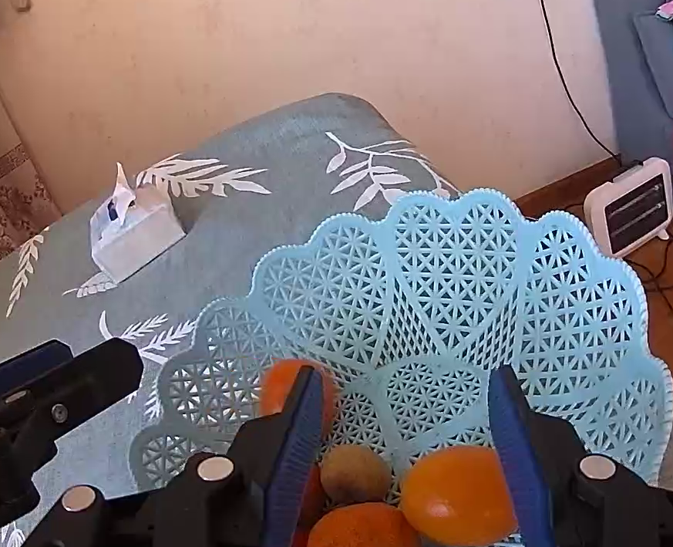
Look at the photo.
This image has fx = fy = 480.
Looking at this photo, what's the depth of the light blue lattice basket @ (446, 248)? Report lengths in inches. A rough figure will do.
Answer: Close to 9 in.
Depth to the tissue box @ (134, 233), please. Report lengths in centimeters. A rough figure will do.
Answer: I'd estimate 43 cm.
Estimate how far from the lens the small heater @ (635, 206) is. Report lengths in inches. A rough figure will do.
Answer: 43 in.
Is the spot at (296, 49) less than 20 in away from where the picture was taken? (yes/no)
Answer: no
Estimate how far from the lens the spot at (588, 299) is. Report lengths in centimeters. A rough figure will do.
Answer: Roughly 15 cm from the viewpoint.
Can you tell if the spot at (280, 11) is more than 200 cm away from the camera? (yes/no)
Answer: no
